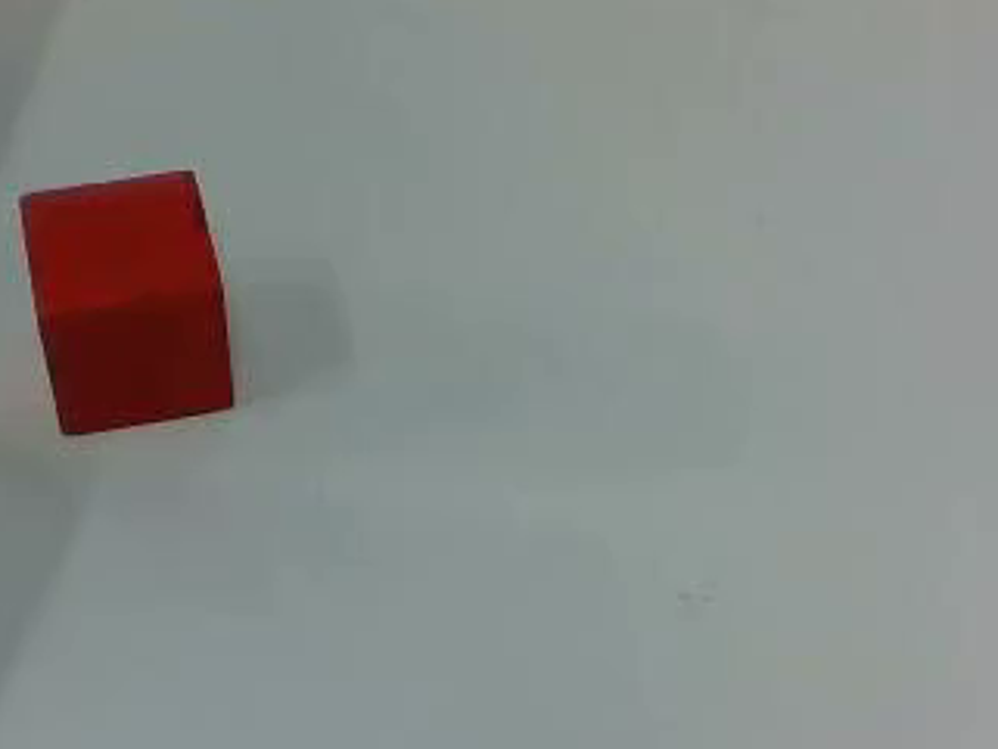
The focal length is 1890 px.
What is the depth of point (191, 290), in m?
0.497
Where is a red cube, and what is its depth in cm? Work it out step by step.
Location: (132, 299)
Edges: (110, 182), (150, 425)
Span in pixels = √((150 - 110)² + (425 - 182)²) = 246 px
Physical span ≈ 6.7 cm
Depth = focal length · physical span / span in pixels = 1890 · 6.7 / 246 = 51.5 cm
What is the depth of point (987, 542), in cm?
49.5
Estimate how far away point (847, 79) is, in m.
0.624
